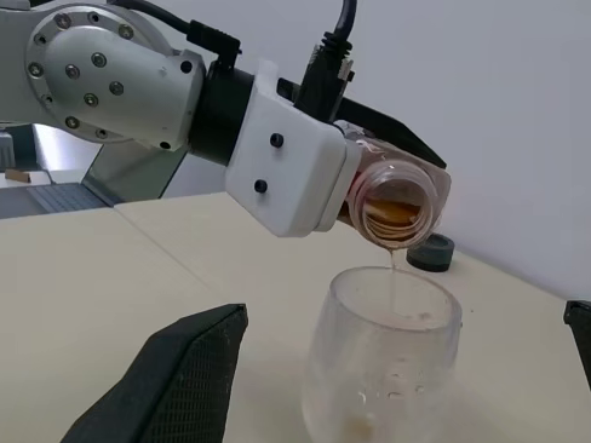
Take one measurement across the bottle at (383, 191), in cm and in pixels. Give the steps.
Actual size ≈ 4.0 cm
Opposite edges: (363, 235), (403, 151)
Size in the image = √((403 − 363)² + (235 − 151)²) = 93 px
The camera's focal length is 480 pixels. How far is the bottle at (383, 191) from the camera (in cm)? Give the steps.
Distance from the camera = focal length × actual size / size in the image = 480 × 4.0 / 93 = 20.6 cm
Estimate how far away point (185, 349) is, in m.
0.073
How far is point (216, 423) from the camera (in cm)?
8.1
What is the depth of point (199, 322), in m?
0.085
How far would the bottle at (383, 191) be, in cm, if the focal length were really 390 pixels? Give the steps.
Distance from the camera = focal length × actual size / size in the image = 390 × 4.0 / 93 = 16.8 cm
